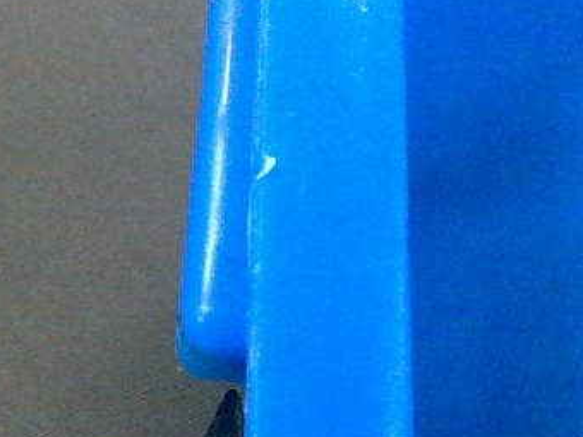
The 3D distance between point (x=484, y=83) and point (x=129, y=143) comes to 0.24 m.
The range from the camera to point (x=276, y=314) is 0.06 m.
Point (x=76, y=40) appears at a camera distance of 0.47 m.
